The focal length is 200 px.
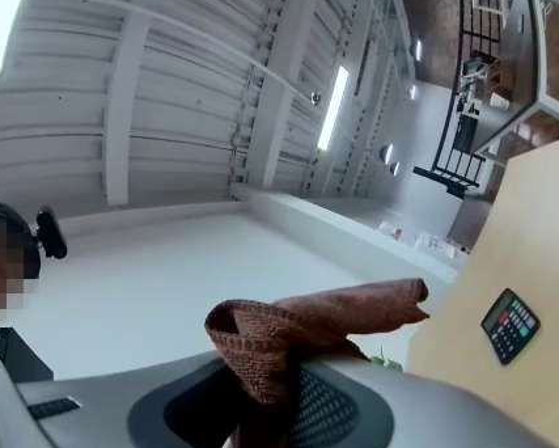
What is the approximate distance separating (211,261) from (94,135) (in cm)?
135.6

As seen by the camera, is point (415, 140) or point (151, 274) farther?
point (415, 140)

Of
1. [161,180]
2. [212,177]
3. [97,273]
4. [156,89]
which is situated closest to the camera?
[97,273]

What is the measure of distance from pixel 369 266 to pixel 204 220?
4.816 feet

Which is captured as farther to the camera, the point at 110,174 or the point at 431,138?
the point at 431,138

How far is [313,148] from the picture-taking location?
12.024 ft

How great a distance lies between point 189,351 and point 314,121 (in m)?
3.728

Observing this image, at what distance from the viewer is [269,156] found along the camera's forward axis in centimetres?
227.2

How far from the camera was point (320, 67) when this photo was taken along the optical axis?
287.9 cm

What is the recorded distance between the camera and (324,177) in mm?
4000

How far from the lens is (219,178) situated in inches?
89.14

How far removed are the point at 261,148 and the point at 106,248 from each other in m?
1.910

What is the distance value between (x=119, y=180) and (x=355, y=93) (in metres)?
4.451

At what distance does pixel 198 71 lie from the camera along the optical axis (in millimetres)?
1562

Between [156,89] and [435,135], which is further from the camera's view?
[435,135]

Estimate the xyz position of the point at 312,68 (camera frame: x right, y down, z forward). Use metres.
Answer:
(0.544, -2.476, 2.752)

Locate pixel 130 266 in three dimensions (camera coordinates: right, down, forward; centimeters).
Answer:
(-80.2, 21.5, 88.0)

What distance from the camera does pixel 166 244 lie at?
3.894ft

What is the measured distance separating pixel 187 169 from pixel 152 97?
0.767 meters

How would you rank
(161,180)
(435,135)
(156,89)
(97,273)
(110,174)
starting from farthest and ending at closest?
(435,135)
(161,180)
(156,89)
(110,174)
(97,273)

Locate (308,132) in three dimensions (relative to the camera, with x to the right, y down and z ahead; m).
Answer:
(0.512, -1.599, 3.343)

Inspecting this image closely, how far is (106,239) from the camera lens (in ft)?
3.348

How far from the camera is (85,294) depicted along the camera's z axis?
2.017 ft
